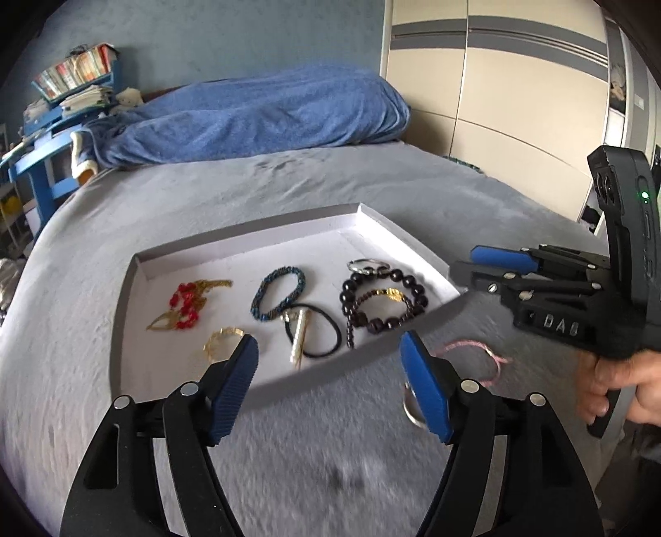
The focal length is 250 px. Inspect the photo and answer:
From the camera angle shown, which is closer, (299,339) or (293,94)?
(299,339)

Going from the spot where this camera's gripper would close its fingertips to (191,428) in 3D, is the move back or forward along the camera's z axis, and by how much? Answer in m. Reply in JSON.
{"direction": "back", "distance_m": 0.078}

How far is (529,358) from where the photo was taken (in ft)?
0.591

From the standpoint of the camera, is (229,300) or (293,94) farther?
(293,94)

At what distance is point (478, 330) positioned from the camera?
8.33 inches

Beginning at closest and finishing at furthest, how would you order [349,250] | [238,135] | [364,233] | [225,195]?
[349,250] → [364,233] → [225,195] → [238,135]

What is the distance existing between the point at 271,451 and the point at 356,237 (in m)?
0.261

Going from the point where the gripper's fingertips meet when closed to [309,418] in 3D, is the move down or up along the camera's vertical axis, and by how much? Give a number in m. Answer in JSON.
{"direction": "down", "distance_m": 0.061}

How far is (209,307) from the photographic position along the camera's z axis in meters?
0.219

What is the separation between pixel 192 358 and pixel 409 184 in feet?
1.789

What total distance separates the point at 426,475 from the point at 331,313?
154 mm

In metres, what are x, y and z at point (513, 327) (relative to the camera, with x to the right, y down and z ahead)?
(0.192, 0.058, 0.212)

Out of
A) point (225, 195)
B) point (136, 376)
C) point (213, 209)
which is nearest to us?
point (136, 376)

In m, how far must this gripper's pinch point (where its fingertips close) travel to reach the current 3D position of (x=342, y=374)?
0.056

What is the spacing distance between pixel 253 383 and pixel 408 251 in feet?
0.679

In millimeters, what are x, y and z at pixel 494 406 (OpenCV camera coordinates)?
(51, 42, 59)

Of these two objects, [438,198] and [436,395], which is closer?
[436,395]

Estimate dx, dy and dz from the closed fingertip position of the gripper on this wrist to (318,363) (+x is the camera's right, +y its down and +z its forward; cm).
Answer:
(-0.7, 1.8, 1.1)

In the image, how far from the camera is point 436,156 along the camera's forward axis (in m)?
0.850

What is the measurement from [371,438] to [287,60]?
1932mm

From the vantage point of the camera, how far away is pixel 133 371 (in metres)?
0.141

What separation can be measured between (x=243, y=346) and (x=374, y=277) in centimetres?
18.3

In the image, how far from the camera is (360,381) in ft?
0.563

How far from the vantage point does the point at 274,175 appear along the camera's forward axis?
527mm

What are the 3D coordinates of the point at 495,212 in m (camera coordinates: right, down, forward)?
(0.356, -0.129, 0.455)

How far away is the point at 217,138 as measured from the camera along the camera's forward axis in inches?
29.20

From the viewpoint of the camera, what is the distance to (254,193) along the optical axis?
0.449 m
